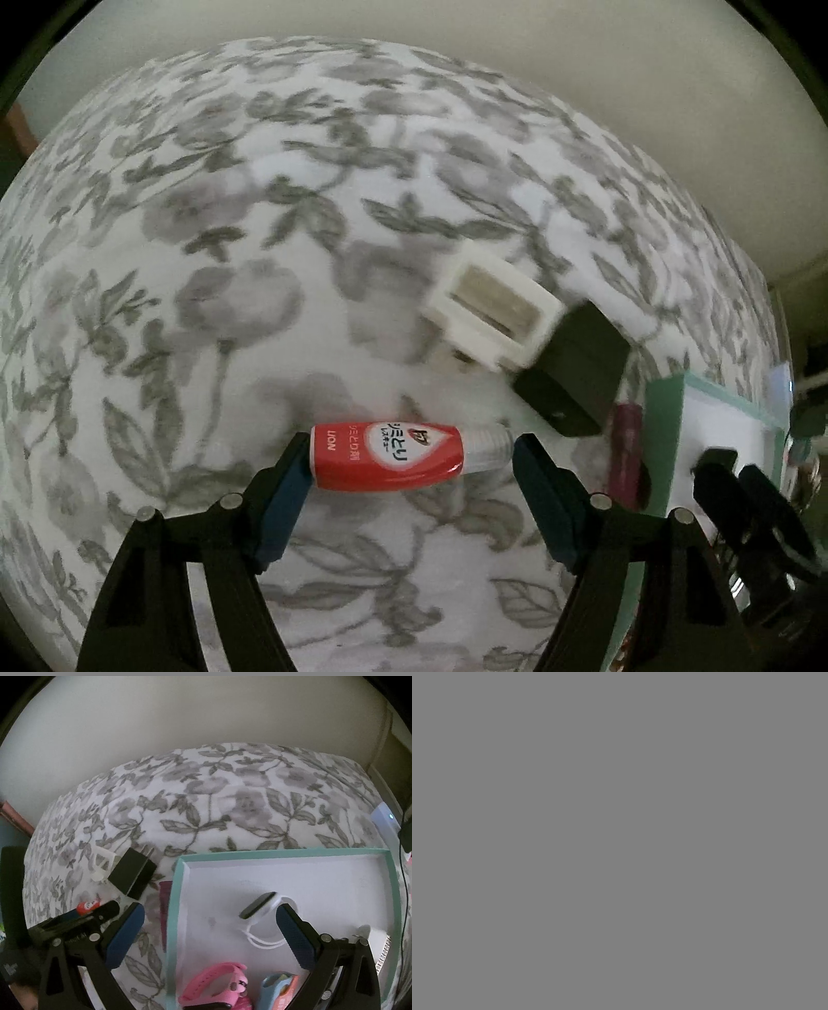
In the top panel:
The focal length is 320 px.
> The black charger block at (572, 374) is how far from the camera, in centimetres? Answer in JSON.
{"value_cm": 11.8}
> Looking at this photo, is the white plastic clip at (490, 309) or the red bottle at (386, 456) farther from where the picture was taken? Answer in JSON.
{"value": "white plastic clip"}
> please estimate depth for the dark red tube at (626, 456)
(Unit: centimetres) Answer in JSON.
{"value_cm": 13.7}
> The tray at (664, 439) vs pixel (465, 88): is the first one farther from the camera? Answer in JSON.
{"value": false}
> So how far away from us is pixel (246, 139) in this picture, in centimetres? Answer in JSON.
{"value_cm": 15.5}
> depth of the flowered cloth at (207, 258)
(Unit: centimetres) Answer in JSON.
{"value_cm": 13.3}
